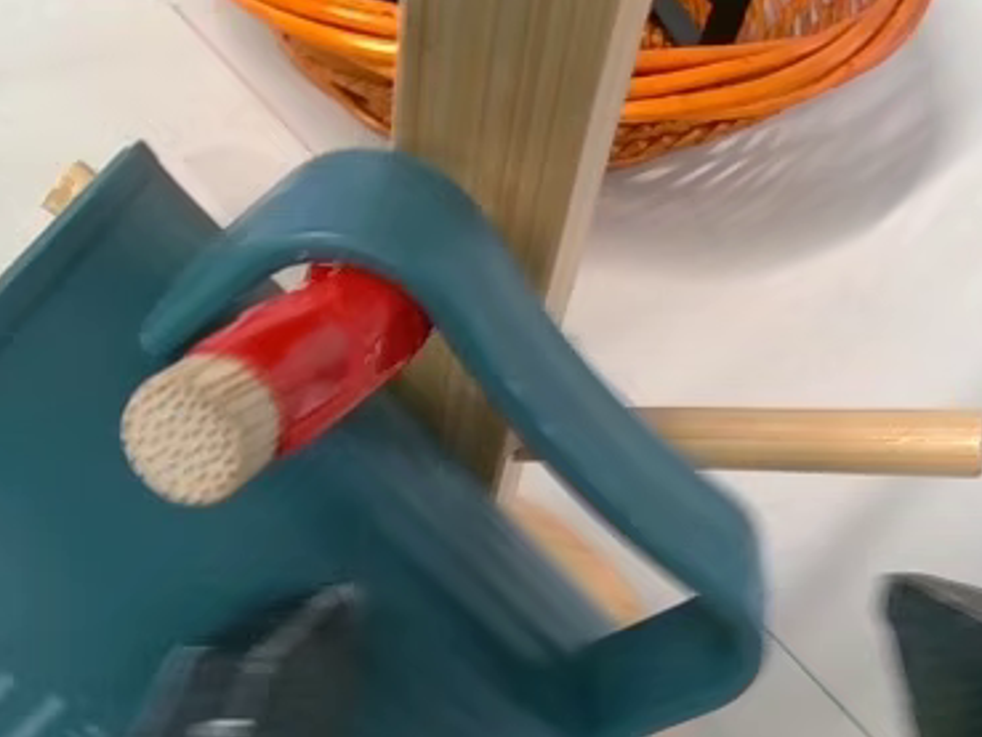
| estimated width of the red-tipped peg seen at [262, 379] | 0.011 metres |
